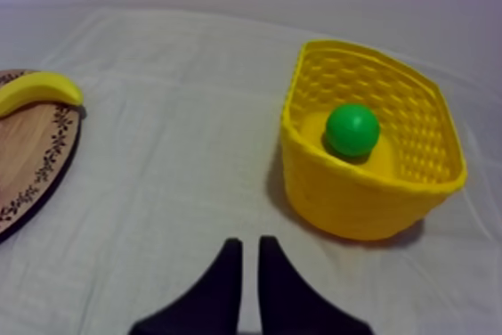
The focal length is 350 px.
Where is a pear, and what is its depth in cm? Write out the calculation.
Pixel: (352, 130)
Opposite edges: (328, 118), (376, 141)
Span in pixels = √((376 − 328)² + (141 − 118)²) = 53 px
Physical span ≈ 6.1 cm
Depth = focal length × physical span / span in pixels = 350 × 6.1 / 53 = 40.3 cm
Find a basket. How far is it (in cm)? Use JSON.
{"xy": [375, 209], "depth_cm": 27.3}
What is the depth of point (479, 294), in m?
0.307
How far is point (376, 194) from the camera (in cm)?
25.7
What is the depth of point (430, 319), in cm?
28.0
